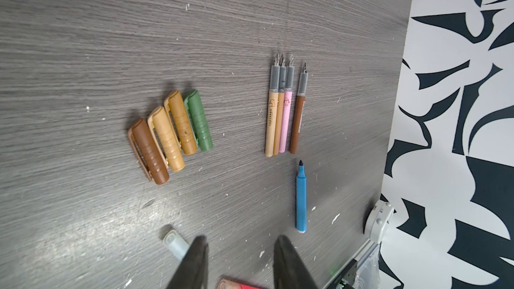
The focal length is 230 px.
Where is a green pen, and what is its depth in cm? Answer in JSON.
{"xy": [193, 100], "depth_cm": 21.5}
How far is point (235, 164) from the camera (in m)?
0.280
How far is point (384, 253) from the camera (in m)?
0.774
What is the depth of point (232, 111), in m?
0.264
